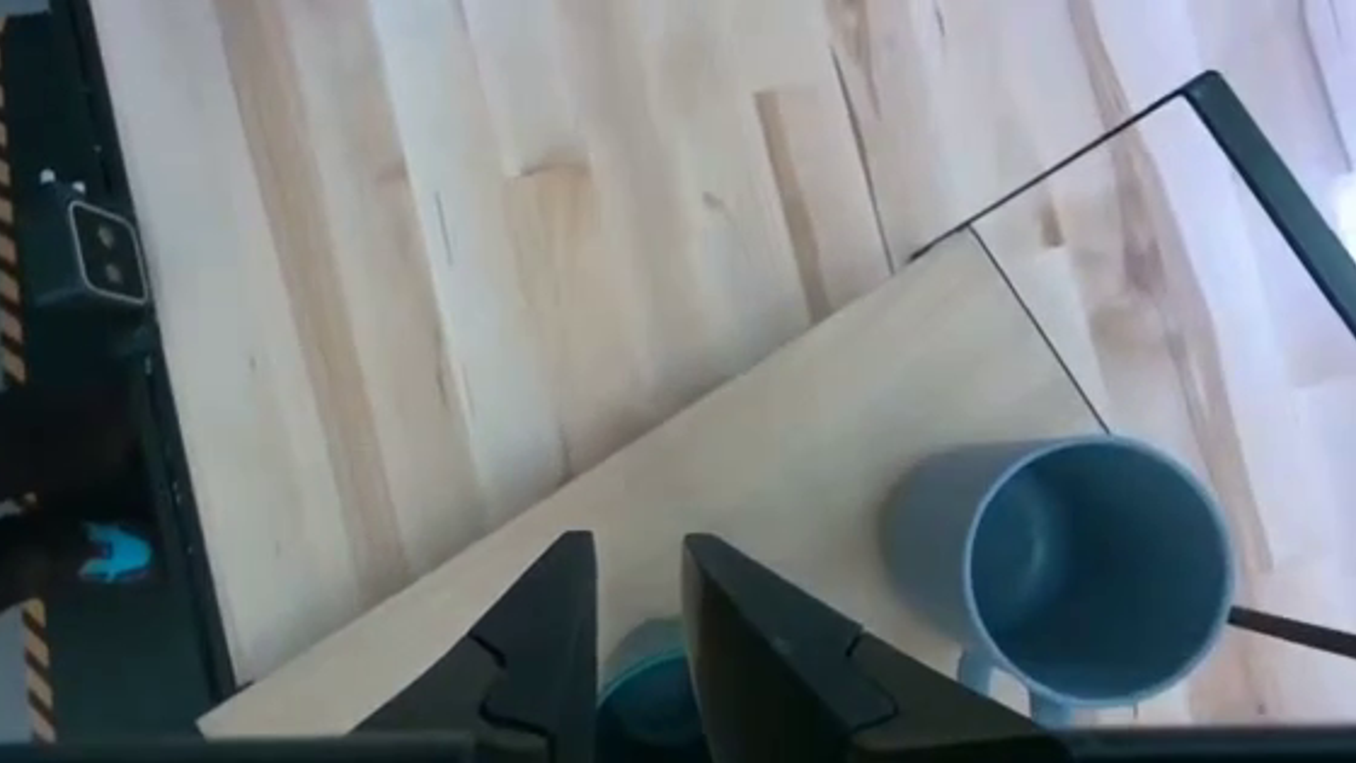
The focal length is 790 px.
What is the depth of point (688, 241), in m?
0.392
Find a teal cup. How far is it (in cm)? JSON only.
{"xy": [638, 756], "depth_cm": 33.1}
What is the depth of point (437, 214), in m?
0.395
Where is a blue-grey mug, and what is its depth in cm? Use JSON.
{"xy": [1056, 543], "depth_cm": 31.9}
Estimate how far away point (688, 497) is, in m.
0.342
